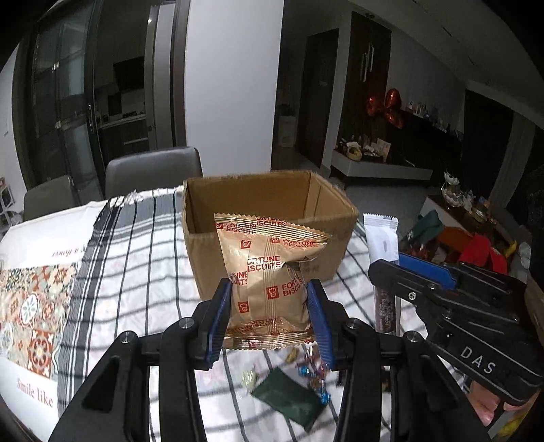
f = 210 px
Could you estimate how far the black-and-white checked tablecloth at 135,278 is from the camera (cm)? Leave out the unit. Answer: 32.8
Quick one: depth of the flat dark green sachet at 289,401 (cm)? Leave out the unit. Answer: 19.3
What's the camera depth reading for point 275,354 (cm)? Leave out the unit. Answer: 25.3
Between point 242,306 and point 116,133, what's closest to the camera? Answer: point 242,306
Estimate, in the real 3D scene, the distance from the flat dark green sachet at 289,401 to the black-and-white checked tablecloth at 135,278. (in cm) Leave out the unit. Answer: 33.0
